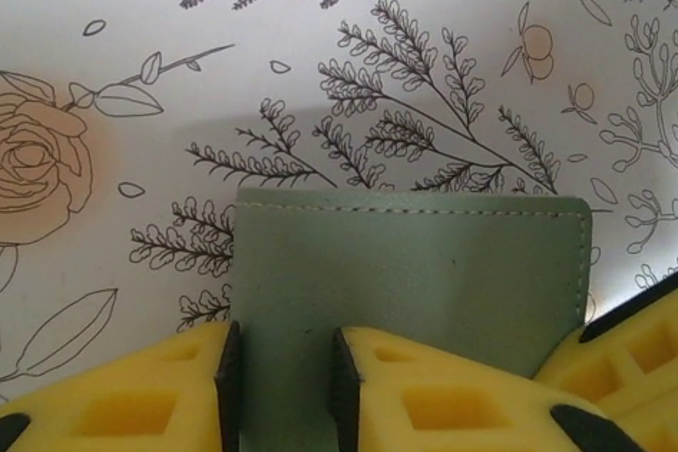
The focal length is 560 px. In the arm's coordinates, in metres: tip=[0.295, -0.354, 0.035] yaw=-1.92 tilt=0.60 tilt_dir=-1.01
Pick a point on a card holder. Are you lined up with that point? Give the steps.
Card holder: pixel (409, 290)
Going straight down, the gripper lands at: (289, 350)
Gap right in the picture: about 0.020 m
Gap up in the picture: about 0.009 m
Picture right, in the arm's axes = (cos(yaw), sin(yaw)) = (cos(-1.92), sin(-1.92)) = (-0.342, -0.940)
Picture up, in the arm's axes = (-sin(yaw), cos(yaw)) = (0.940, -0.342)
Move = gap right * picture right + gap up * picture up = 0.020 * (-0.342, -0.940) + 0.009 * (0.940, -0.342) = (0.002, -0.022) m
Goal = tip + move = (0.295, -0.354) + (0.002, -0.022) = (0.297, -0.376) m
Distance to move = sqrt(0.002^2 + (-0.022)^2) = 0.022 m
Lined up (within 0.02 m)? 0.022 >= 0.02, so no
